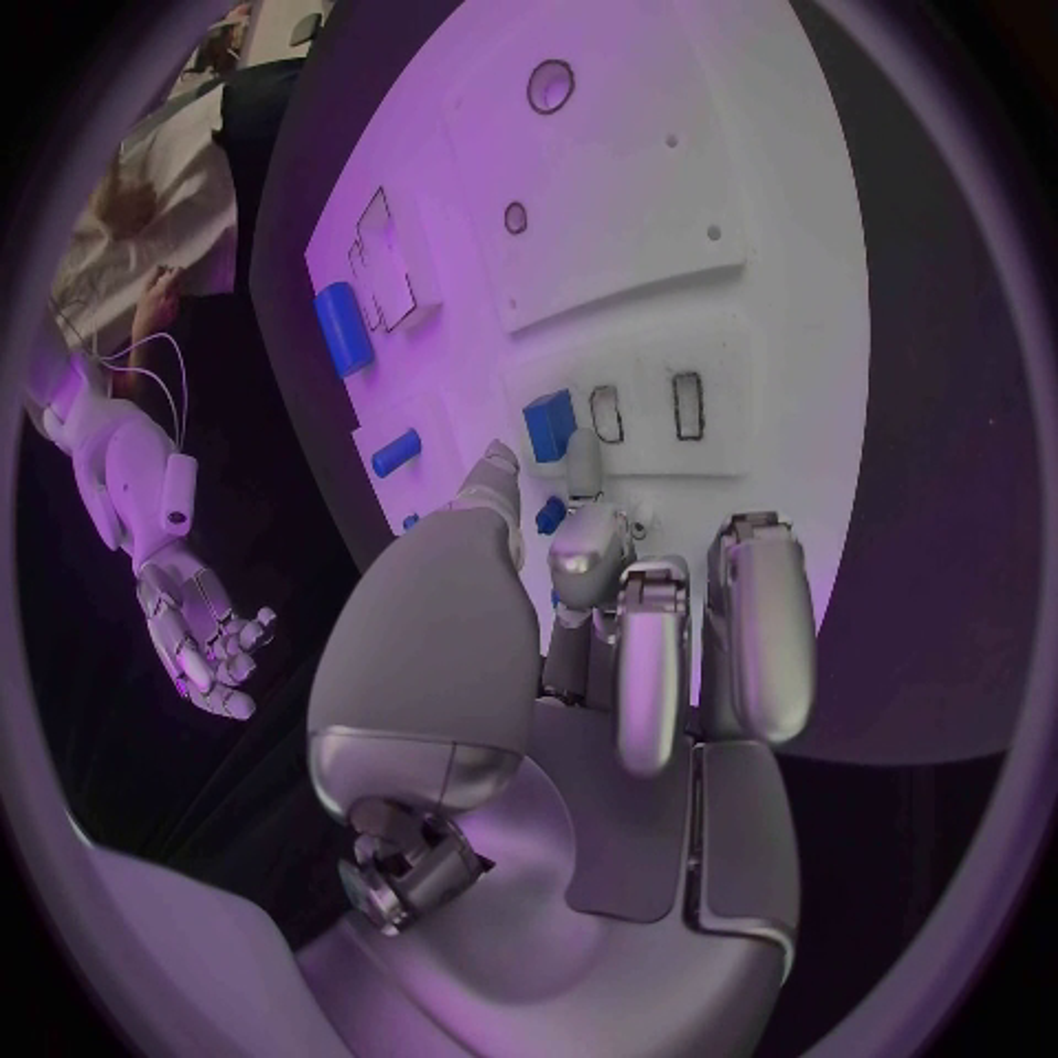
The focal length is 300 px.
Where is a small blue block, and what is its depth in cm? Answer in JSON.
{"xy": [547, 426], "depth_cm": 12.8}
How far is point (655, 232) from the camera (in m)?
0.086
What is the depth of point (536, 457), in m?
0.138
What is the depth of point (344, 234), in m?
0.171
